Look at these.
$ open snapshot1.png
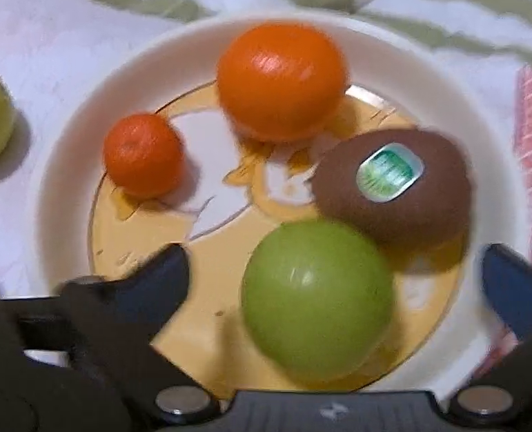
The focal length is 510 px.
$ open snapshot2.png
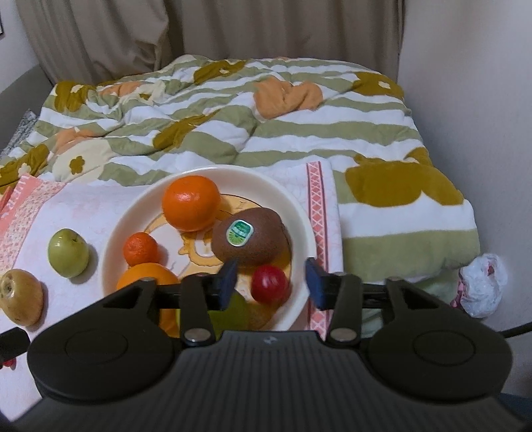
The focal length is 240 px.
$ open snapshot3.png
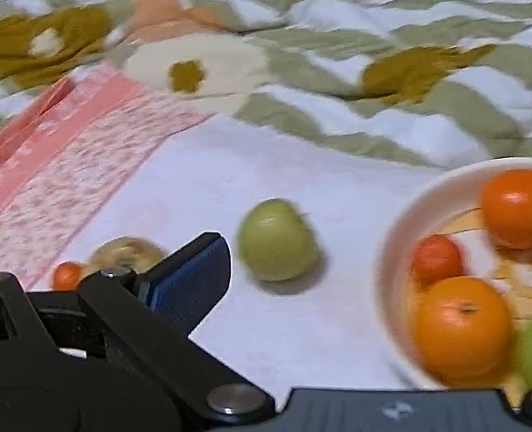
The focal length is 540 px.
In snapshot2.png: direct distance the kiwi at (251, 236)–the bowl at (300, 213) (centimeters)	5
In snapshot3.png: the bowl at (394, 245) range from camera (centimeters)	35
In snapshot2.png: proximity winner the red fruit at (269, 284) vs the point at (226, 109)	red fruit at (269, 284)
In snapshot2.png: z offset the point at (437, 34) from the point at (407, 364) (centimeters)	50
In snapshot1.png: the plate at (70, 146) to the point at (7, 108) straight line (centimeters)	6
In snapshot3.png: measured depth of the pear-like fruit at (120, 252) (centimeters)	36
